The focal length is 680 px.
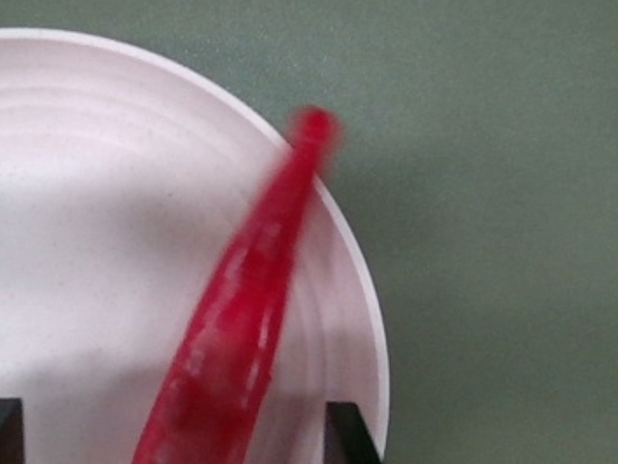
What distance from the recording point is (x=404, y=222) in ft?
0.708

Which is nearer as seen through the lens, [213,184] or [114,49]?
[114,49]

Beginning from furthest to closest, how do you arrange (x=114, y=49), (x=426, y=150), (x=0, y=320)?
1. (x=426, y=150)
2. (x=0, y=320)
3. (x=114, y=49)

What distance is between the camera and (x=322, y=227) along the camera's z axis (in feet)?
0.625

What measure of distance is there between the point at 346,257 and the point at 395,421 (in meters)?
0.062

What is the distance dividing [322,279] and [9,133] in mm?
101

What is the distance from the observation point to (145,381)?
0.666 ft

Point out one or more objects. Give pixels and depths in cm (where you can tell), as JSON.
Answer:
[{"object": "tabletop", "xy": [526, 7]}, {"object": "red chili pepper", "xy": [229, 356], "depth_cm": 18.9}]

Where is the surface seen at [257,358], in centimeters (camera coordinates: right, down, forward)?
(-1.5, 3.5, 19.3)

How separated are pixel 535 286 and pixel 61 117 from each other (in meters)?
0.154

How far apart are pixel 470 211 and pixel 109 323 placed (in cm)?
11.6

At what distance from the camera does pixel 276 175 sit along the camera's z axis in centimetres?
18.4

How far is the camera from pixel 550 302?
225mm

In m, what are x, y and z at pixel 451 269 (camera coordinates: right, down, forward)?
(0.043, 0.011, 0.220)

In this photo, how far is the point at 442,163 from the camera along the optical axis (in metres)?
0.216

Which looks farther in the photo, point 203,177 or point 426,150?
point 426,150

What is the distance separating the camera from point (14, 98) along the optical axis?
0.603ft

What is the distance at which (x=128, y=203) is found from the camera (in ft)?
0.642
